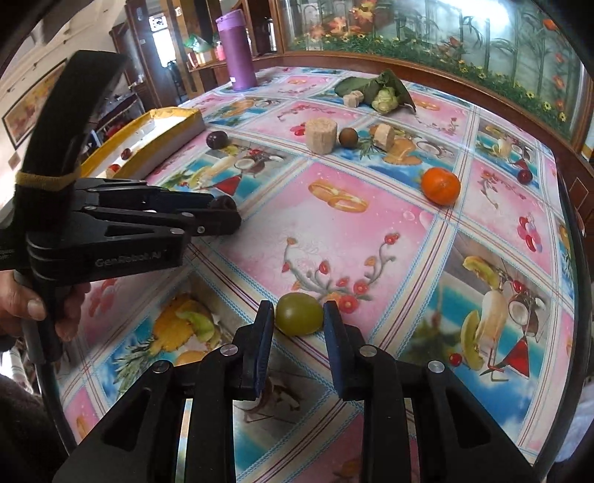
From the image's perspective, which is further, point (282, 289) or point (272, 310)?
point (282, 289)

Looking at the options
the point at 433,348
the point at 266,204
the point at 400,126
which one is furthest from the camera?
the point at 400,126

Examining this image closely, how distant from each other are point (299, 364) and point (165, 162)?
30.4cm

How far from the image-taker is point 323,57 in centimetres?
95.7

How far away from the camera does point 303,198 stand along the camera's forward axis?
185mm

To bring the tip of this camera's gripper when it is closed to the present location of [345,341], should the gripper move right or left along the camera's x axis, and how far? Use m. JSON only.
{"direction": "right", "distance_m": 0.019}

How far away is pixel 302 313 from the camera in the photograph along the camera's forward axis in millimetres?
111

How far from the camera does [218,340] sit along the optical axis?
125 millimetres

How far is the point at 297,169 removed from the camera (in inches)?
8.24

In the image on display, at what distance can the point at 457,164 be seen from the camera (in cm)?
19.8

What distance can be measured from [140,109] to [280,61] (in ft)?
9.940

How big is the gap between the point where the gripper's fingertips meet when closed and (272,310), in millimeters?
20

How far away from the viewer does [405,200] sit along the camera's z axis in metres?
0.171

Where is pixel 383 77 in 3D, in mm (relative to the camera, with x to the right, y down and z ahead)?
(130, -252, 248)

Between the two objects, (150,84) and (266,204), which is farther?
(150,84)

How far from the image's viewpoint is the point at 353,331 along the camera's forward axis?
0.092 meters

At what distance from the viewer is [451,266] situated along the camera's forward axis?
132 mm

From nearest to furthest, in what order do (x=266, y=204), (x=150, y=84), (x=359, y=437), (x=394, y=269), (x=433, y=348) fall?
(x=359, y=437) → (x=433, y=348) → (x=394, y=269) → (x=266, y=204) → (x=150, y=84)

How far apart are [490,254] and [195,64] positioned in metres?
2.300

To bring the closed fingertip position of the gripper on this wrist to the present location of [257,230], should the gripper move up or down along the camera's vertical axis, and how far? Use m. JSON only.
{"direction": "up", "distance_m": 0.049}

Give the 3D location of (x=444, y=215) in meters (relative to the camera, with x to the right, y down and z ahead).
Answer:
(0.123, -0.027, 0.159)

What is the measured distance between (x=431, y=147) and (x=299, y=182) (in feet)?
0.567

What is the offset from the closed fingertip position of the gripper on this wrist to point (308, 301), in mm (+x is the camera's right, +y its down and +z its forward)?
(6, -9, -14)

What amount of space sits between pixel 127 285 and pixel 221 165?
15.9 cm

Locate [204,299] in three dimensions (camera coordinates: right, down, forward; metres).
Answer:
(-0.060, 0.034, 0.142)

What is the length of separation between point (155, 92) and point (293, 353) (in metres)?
4.078

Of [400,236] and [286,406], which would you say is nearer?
[286,406]
